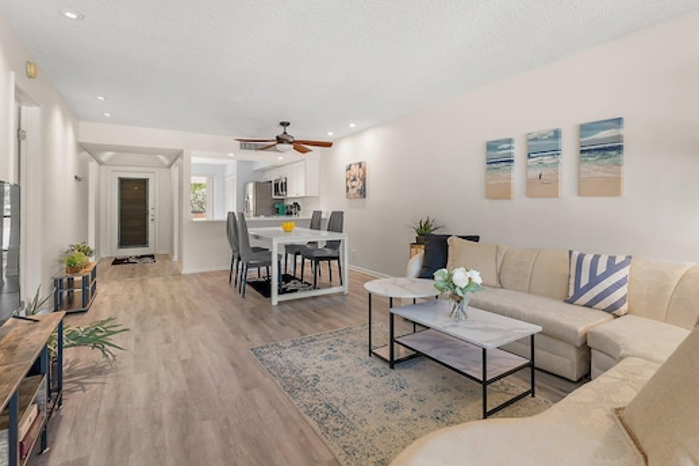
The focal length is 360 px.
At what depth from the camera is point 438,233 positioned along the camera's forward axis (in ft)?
15.1

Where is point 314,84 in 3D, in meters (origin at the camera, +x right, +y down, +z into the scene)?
(-0.37, -1.64, 3.90)

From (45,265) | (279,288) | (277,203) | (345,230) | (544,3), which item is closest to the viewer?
(544,3)

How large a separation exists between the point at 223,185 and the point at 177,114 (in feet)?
15.8

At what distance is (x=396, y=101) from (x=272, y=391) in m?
3.63

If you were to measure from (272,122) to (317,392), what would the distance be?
4405mm

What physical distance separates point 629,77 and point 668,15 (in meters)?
0.45

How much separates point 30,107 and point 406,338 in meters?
4.04

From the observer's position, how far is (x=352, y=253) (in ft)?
21.6

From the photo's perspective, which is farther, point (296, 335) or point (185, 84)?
point (185, 84)

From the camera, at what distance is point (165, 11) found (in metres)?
2.49

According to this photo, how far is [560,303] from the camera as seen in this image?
2.74 metres

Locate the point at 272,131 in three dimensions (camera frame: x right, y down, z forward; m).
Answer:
(-1.32, -1.78, 6.25)

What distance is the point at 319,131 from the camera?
6.25 metres

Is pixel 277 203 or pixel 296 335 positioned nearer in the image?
pixel 296 335

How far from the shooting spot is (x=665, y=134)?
100 inches

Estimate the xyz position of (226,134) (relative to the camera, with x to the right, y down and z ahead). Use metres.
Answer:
(-2.21, -1.80, 6.56)

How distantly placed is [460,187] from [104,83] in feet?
13.5

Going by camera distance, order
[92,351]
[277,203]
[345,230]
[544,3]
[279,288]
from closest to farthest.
[544,3], [92,351], [279,288], [345,230], [277,203]

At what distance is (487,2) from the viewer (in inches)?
89.7

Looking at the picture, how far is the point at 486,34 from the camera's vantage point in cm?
272

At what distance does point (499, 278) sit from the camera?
11.0ft

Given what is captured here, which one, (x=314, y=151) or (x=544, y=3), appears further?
(x=314, y=151)
